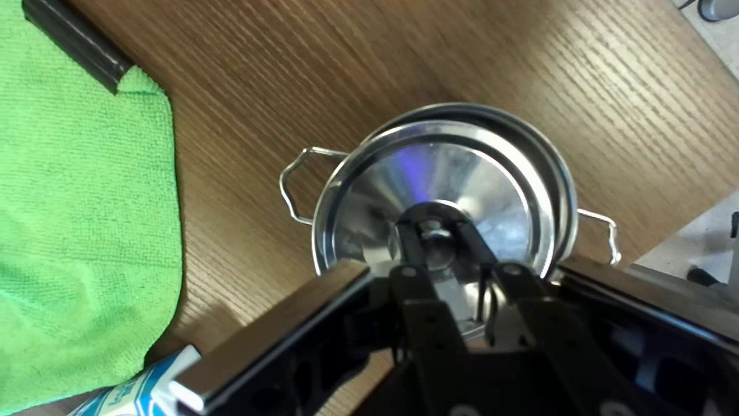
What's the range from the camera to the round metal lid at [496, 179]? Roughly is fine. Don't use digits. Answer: seventeen centimetres
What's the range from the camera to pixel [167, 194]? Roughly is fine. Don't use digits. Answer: twenty-one centimetres
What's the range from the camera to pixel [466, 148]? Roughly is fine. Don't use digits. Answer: seventeen centimetres
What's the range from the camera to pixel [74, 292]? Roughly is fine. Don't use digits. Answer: twenty-three centimetres
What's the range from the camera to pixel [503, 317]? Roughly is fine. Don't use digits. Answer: eleven centimetres
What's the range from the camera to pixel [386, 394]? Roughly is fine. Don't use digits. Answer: nine centimetres
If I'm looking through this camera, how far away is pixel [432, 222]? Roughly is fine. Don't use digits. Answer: seventeen centimetres
